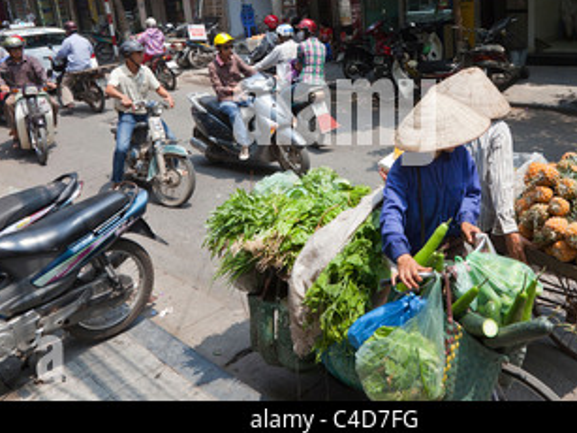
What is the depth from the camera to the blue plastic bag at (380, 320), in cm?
214.6
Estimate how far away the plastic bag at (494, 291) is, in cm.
214.5
